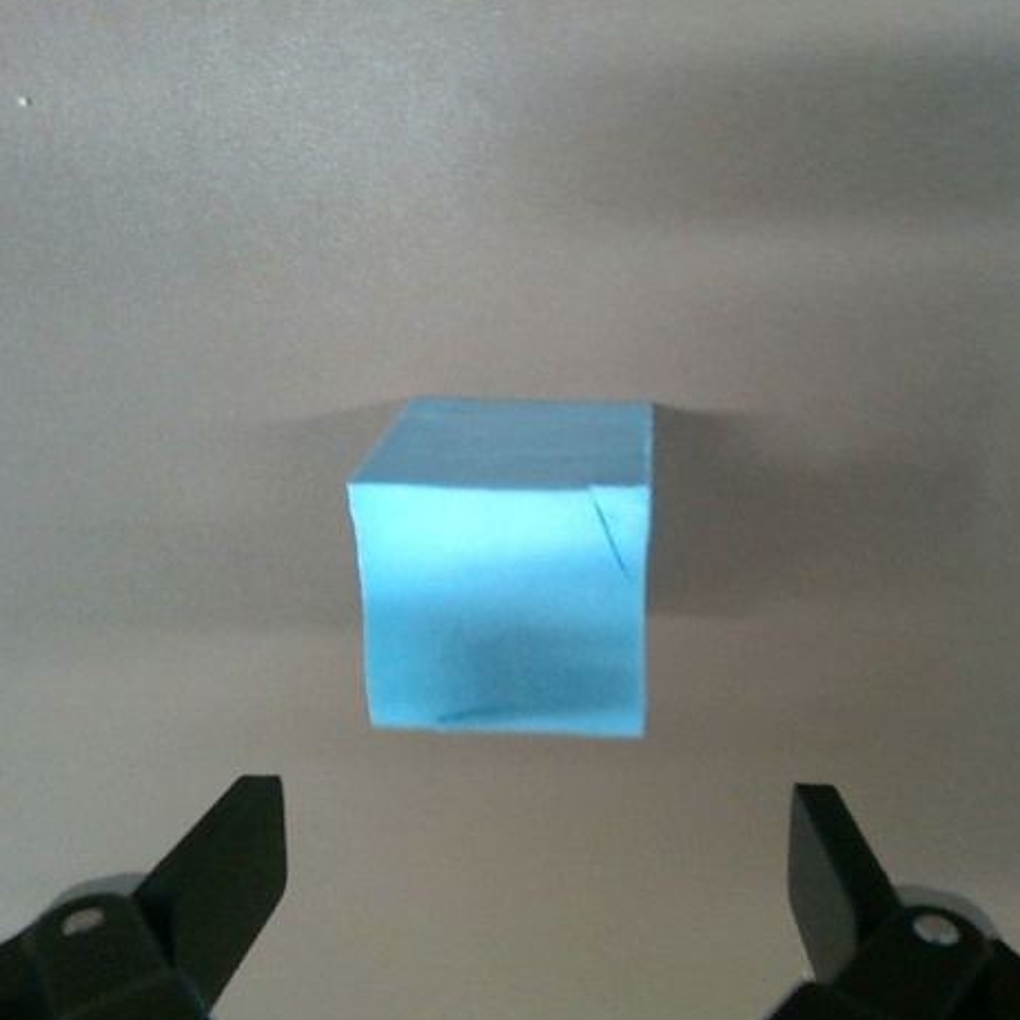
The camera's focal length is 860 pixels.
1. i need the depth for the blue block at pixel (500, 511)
16.2 centimeters
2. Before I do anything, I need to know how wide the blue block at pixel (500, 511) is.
5.5 centimeters
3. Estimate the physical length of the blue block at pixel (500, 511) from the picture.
7.8 centimeters
